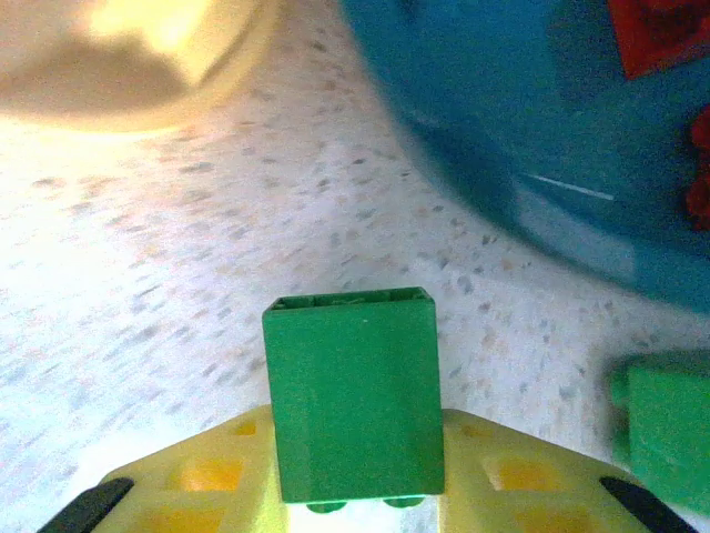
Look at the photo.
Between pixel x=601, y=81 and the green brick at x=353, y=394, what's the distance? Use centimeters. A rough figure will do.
10
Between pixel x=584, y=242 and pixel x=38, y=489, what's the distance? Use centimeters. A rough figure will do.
16
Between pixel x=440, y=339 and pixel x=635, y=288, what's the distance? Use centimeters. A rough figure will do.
5
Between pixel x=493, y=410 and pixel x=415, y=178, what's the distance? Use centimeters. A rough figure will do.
6
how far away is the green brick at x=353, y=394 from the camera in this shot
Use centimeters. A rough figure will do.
8
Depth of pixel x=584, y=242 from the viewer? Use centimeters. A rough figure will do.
11
